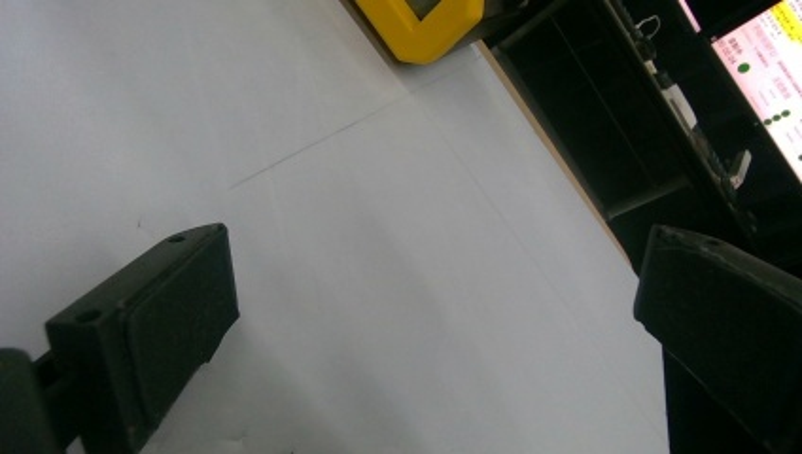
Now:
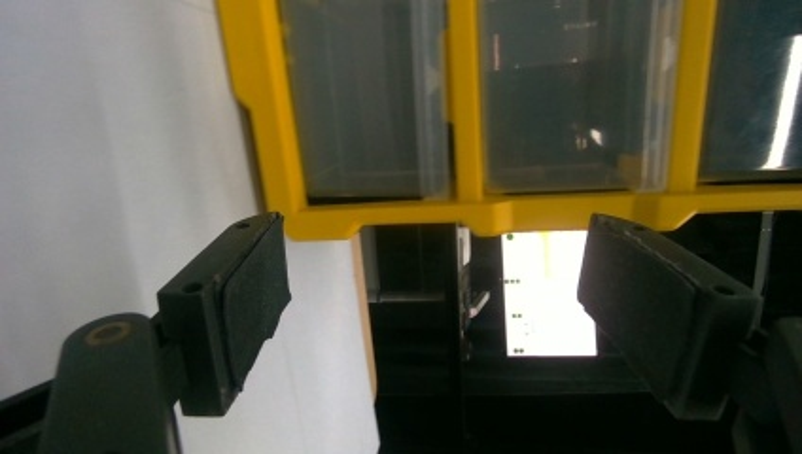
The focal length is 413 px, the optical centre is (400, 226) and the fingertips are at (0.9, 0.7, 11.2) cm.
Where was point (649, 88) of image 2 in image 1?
out of view
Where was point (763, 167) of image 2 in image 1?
out of view
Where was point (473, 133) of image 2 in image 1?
out of view
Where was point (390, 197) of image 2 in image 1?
out of view
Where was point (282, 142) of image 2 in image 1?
out of view
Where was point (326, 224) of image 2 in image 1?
[445, 18]
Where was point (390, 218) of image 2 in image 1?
out of view
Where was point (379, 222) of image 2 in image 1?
out of view
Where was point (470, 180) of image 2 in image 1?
out of view
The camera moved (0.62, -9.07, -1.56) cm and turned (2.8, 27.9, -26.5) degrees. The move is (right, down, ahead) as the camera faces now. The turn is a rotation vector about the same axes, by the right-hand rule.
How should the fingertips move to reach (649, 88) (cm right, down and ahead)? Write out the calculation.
Same point in image 1: out of view, so can't triangulate
Estimated depth ≈ 17.8 cm
Right of the camera = (x - centre x) × depth / focal length = (649 - 400) × 17.8 / 413 = 10.7 cm
Down from the camera = (y - centre y) × depth / focal length = (88 - 226) × 17.8 / 413 = -5.9 cm
From the fingertips = (right, down, depth) - fingertips = (10.7, -5.9, 17.8) - (0.9, 0.7, 11.2) = (9.8, -6.6, 6.6) cm
Between the fingers? no
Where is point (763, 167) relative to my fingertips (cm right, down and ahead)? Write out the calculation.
Same point in image 1: out of view, so can't triangulate
Estimated depth ≈ 18.2 cm
Right of the camera ≈ 16.2 cm
Down from the camera ≈ -2.6 cm
From the fingertips = (right, down, depth) - fingertips = (16.2, -2.6, 18.2) - (0.9, 0.7, 11.2) = (15.3, -3.3, 7.0) cm
Between the fingers? no
